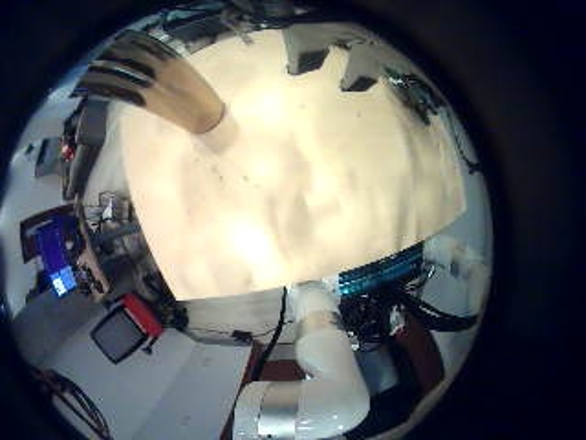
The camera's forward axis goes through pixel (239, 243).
distance from camera to point [315, 270]? Reply in plain English.
Answer: Depth: 27.0 cm.
Which object has the greater depth, point [160, 169] or point [288, 215]? Reply in plain English.
Answer: Point [160, 169] is the more distant one.
what depth is point [259, 142] at
Reply in plain English.
Answer: About 22.6 cm.
Compute the norm of the vector from point [204, 242] to point [259, 142]. Reply in plain English.
Answer: Estimated: 25.0 cm.
Which of the two, point [345, 347] or point [204, 242], is further from the camera? Reply in plain English.
Answer: Point [204, 242] sits farther back.
what depth is point [141, 279] at
Reply in plain English.
Answer: Roughly 157.6 cm from the viewpoint.
